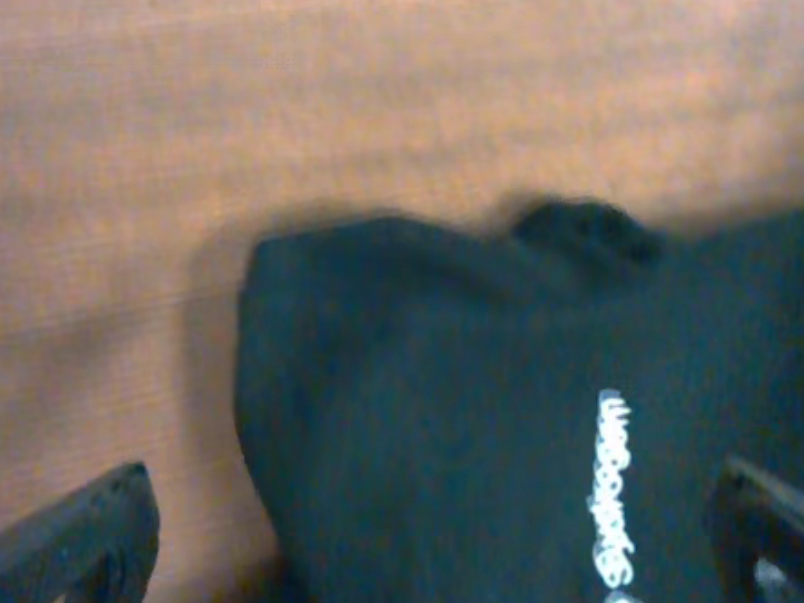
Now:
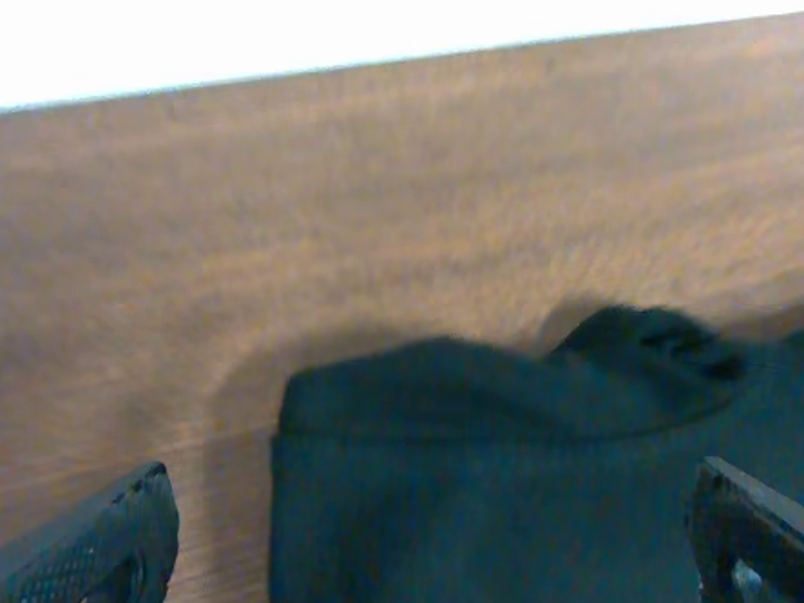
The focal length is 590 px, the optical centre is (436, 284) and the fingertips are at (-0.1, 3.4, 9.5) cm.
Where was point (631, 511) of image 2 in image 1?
[552, 369]
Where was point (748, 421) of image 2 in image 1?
[660, 302]
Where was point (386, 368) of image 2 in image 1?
[343, 239]
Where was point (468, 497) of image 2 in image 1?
[411, 349]
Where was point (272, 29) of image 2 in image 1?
out of view
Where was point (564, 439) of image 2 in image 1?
[498, 304]
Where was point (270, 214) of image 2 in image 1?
[243, 100]
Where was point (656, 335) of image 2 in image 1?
[587, 223]
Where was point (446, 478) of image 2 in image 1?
[392, 333]
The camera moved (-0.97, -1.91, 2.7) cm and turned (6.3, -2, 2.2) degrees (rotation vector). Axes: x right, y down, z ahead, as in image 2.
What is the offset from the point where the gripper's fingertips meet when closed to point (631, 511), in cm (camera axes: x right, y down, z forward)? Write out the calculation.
In image 1: (552, 369)
Lens distortion: small
Without the rotation = (552, 369) rotated by (-6.3, 2, -2.2) degrees = (581, 432)
Disparity in y = 432 - 511 = -79 px
Pixels from centre = 432 - 284 = 148 px
Depth = (focal length * move down - pixels from centre * move ahead) / disparity = (590 * (-1.91) - 148 * 2.7) / (-79) = (-1126.9 - 399.6) / (-79) = -1526.5 / (-79) = 19.3 cm
Right of the camera = (x - centre x) * depth / focal length = (631 - 436) * 19.3 / 590 = 6.4 cm
Down from the camera = (y - centre y) * depth / focal length = (511 - 284) * 19.3 / 590 = 7.4 cm
From the fingertips = (right, down, depth) - fingertips = (6.4, 7.4, 19.3) - (-0.1, 3.4, 9.5) = (6.5, 4.0, 9.8) cm
Between the fingers? no
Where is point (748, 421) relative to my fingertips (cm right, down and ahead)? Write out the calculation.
In image 1: (660, 302)
Lens distortion: small
Without the rotation = (660, 302) rotated by (-6.3, 2, -2.2) degrees = (688, 359)
Disparity in y = 359 - 421 = -62 px
Pixels from centre = 359 - 284 = 75 px
Depth = (focal length * move down - pixels from centre * move ahead) / disparity = (590 * (-1.91) - 75 * 2.7) / (-62) = (-1126.9 - 202.5) / (-62) = -1329.4 / (-62) = 21.4 cm
Right of the camera = (x - centre x) * depth / focal length = (748 - 436) * 21.4 / 590 = 11.3 cm
Down from the camera = (y - centre y) * depth / focal length = (421 - 284) * 21.4 / 590 = 5.0 cm
From the fingertips = (right, down, depth) - fingertips = (11.3, 5.0, 21.4) - (-0.1, 3.4, 9.5) = (11.4, 1.6, 11.9) cm
Between the fingers? no
